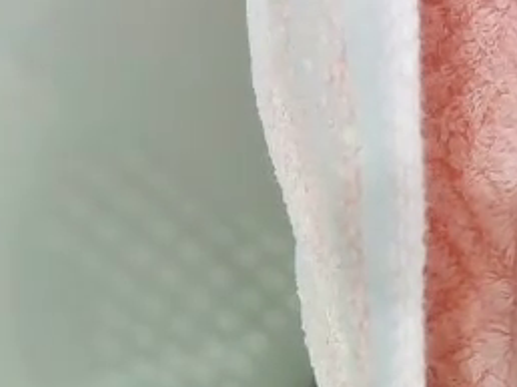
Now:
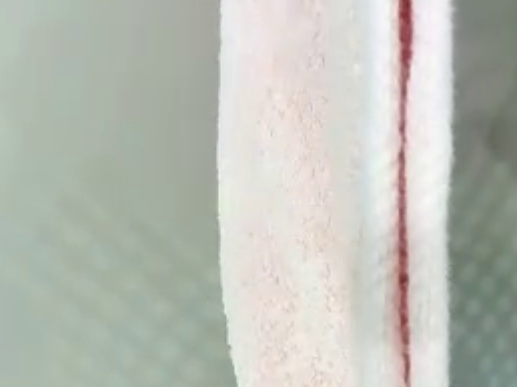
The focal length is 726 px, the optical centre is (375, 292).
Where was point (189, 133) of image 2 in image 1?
[247, 92]
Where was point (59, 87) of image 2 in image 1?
[108, 44]
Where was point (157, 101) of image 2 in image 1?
[213, 58]
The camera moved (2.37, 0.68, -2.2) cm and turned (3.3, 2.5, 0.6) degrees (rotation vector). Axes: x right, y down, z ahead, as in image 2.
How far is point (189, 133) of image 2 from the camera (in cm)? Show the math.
In image 1: (247, 92)
Lens distortion: too large to triangulate
Depth ≈ 47.4 cm
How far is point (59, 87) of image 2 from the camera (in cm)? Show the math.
In image 1: (108, 44)
Lens distortion: too large to triangulate
Depth ≈ 44.2 cm
